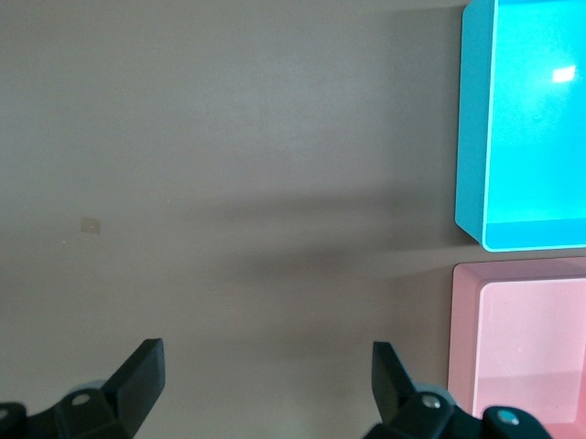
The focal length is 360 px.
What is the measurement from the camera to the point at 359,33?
478 mm

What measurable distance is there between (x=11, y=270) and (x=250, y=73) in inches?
18.78

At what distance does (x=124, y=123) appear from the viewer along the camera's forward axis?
0.502m

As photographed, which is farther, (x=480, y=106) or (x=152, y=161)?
(x=152, y=161)

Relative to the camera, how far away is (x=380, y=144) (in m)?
0.509

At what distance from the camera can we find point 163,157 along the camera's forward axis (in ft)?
1.680

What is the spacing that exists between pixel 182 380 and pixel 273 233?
297 millimetres

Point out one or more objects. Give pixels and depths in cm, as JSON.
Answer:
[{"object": "blue bin", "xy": [472, 138], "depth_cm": 45.7}]

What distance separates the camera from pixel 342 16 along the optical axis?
473mm

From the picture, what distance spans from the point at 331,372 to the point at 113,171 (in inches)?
18.38

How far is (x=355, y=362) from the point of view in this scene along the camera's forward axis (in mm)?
584

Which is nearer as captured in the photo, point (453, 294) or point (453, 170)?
point (453, 170)

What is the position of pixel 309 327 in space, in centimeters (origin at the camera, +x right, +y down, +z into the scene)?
(2.2, 17.2, 57.0)

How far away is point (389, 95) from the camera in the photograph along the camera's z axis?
49.5 centimetres

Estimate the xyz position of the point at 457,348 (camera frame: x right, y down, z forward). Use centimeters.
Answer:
(25.0, 19.8, 54.3)

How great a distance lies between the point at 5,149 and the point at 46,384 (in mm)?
389

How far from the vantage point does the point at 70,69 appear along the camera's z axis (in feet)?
1.597

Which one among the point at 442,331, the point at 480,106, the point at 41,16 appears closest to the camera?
the point at 480,106
